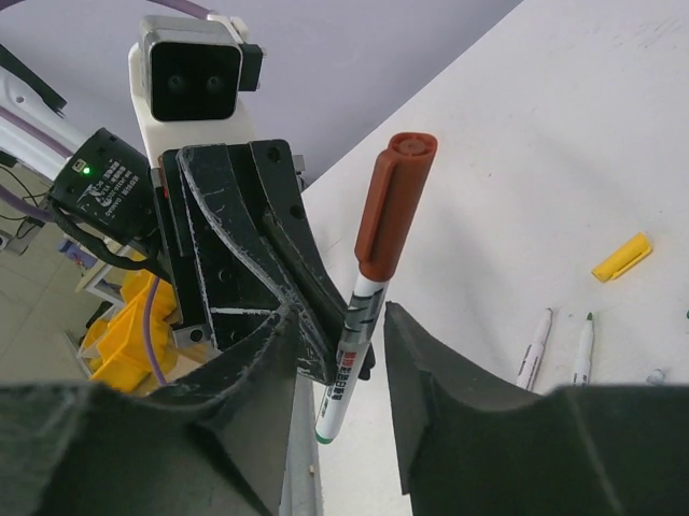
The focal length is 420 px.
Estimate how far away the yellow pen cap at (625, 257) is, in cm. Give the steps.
Physical size ~ 4.1 cm
Edges: (599, 279), (648, 239)
Apparent size = sqrt((648 - 599)**2 + (279 - 239)**2) = 63 px
Depth = focal length * physical size / apparent size = 420 * 4.1 / 63 = 27.3 cm
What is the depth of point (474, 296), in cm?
37.2
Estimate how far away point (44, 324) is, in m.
2.450
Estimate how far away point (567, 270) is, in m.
0.325
